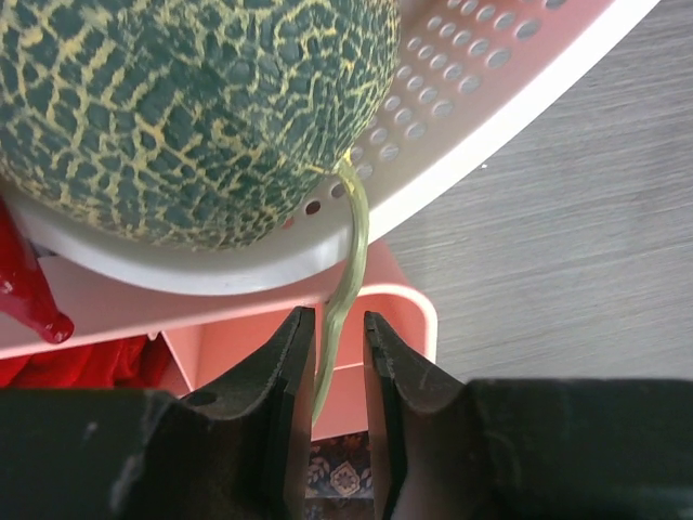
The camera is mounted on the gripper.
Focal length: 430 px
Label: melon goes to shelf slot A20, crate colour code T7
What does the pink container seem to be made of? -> smooth plastic
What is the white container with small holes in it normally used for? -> It is normally used for holding or draining things such as fruit and vegetables.
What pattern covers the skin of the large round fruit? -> a raised yellowish net over dark green
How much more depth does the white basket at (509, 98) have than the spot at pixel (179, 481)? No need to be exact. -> Something like 9 cm.
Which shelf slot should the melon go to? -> The melon should go to shelf slot A20.
